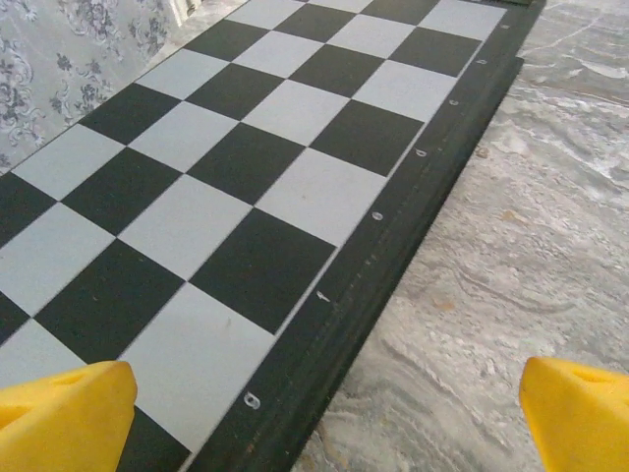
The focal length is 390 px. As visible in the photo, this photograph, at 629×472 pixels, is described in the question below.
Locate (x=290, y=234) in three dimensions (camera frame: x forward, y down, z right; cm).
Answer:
(14.8, -0.1, -1.1)

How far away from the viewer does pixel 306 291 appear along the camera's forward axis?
0.438 ft

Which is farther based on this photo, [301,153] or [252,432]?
[301,153]

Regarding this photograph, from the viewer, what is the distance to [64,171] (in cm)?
17.9

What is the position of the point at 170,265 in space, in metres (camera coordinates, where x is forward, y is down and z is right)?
(0.144, 0.011, -0.056)

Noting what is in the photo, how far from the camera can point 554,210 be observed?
19.4 centimetres

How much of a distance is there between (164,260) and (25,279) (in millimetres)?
55

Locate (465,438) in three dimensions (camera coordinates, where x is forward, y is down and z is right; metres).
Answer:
(0.139, 0.073, 0.053)

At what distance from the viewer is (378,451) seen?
0.457 ft

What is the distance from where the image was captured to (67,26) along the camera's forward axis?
298 mm

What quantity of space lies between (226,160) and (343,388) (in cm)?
11.0

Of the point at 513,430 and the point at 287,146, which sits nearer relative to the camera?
the point at 513,430

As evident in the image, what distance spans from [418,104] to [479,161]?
0.06 metres

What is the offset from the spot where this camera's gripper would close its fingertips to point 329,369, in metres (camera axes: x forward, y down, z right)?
(0.041, 0.011, 0.002)

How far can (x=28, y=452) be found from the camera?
0.06 meters

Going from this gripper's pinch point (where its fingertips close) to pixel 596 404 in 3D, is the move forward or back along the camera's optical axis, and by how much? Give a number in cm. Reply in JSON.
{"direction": "back", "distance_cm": 2.5}

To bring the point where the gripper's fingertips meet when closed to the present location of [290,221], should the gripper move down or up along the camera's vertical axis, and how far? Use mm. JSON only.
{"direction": "up", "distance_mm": 41}

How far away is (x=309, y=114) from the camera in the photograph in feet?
0.62

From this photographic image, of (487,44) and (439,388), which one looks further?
(487,44)

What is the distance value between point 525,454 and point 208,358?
0.12 metres

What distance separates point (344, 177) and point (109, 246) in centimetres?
9.8

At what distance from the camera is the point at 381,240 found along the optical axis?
143 millimetres

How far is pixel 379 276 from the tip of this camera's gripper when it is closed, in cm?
5.2

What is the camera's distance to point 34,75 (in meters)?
0.28

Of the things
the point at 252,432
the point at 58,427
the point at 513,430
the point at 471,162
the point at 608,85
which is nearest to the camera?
the point at 58,427

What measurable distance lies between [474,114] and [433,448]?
145mm

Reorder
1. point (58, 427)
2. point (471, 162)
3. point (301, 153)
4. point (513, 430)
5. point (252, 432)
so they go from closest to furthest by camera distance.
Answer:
point (58, 427)
point (252, 432)
point (513, 430)
point (301, 153)
point (471, 162)
